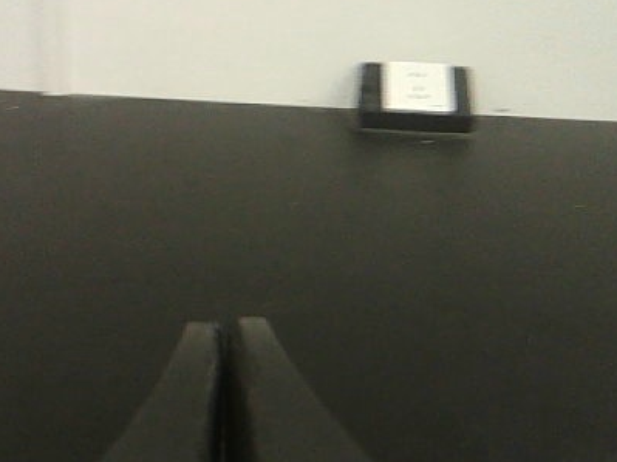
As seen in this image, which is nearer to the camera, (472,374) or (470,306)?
(472,374)

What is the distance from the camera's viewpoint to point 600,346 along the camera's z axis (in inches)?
22.89

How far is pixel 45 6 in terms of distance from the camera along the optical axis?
99.4 centimetres

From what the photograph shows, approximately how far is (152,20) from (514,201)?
533 mm

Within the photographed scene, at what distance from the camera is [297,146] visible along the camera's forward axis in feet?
2.989

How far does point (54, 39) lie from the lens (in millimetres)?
1017

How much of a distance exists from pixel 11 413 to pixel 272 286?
0.231 m

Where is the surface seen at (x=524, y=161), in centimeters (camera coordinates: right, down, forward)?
(24.7, -8.1, 90.8)

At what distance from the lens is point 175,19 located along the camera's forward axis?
3.317 feet

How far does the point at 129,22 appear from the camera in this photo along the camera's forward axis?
1011mm

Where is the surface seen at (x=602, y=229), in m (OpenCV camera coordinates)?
(0.275, -0.003, 0.761)

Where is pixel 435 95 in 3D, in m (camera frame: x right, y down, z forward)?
(0.163, -0.176, 0.998)

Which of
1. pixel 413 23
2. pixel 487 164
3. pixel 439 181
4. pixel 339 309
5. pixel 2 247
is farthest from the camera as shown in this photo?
pixel 413 23

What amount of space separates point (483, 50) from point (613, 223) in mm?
363

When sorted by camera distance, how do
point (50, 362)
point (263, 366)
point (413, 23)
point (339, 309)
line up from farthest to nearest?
point (413, 23) > point (339, 309) > point (50, 362) > point (263, 366)

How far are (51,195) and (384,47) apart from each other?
1.679 ft

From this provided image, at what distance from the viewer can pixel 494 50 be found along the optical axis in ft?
3.427

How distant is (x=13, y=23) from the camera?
1.005m

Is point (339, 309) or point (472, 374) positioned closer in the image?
point (472, 374)

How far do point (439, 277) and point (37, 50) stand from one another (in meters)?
0.677

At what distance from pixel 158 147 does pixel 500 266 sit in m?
0.413

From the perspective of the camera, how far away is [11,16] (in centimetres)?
100.0

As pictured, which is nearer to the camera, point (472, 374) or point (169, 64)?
point (472, 374)
